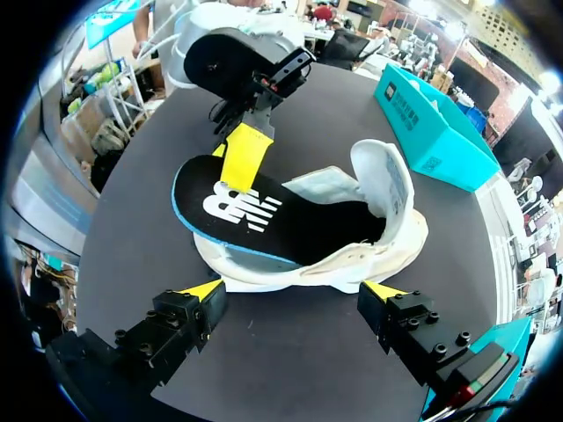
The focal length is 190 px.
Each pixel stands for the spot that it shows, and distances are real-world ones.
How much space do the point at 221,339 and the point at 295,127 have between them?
373 mm

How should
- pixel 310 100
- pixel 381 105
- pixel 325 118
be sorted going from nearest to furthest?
pixel 325 118 < pixel 310 100 < pixel 381 105

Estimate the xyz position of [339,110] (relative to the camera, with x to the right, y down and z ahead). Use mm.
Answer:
(113, -264, 398)

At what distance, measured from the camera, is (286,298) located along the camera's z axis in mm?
205

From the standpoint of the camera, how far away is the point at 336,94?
1.456ft

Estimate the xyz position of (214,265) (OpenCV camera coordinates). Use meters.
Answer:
(-0.063, 0.039, 0.134)

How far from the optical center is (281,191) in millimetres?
142

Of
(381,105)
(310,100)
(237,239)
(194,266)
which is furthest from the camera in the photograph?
(381,105)

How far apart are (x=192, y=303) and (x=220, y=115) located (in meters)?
0.178

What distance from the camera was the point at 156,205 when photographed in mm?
230

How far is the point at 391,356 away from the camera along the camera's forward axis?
178 millimetres

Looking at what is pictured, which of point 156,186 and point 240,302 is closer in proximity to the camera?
point 240,302

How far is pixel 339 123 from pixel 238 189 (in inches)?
13.71

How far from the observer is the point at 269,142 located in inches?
4.58

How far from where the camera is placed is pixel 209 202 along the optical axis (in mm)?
101

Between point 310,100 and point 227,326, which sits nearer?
point 227,326

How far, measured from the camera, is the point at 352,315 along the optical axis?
204 mm

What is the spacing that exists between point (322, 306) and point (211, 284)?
6.09 inches

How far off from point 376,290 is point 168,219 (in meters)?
0.267

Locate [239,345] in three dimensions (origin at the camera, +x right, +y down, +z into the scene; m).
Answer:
(-0.063, 0.150, 0.171)

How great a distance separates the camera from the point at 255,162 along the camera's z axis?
11.6 centimetres

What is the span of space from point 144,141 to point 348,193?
421mm

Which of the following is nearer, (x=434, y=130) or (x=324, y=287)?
(x=324, y=287)
